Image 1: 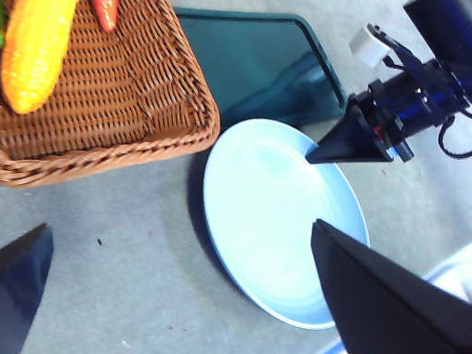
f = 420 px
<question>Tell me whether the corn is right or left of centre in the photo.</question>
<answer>left</answer>
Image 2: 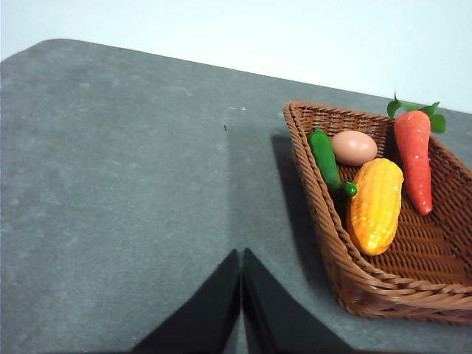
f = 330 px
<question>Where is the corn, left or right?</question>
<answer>right</answer>
